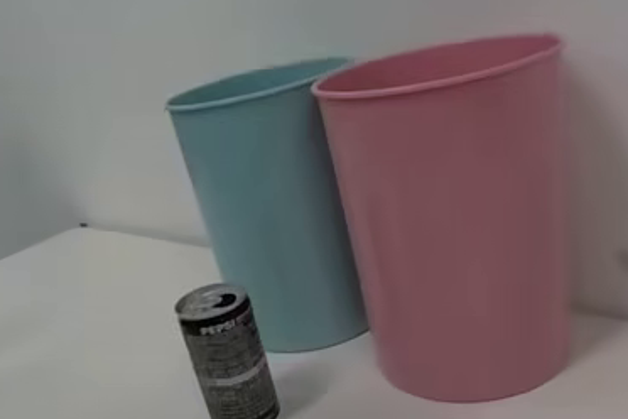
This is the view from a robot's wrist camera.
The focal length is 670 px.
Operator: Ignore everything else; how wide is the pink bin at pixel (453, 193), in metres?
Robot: I'd say 0.138 metres.
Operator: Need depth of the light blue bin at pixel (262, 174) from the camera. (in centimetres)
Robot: Its depth is about 50.9 centimetres.
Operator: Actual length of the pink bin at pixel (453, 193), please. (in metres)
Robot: Looks like 0.259 metres.
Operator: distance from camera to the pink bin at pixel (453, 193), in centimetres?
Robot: Roughly 39.2 centimetres from the viewpoint.
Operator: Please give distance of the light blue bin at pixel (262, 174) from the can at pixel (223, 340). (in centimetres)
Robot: Close to 13.7 centimetres.
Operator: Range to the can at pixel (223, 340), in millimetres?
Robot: The camera is 451 millimetres from the can at pixel (223, 340).
